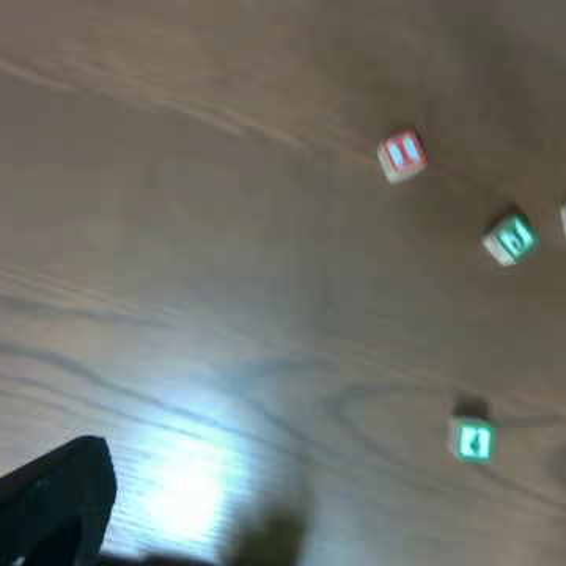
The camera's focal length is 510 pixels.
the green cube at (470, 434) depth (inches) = 17
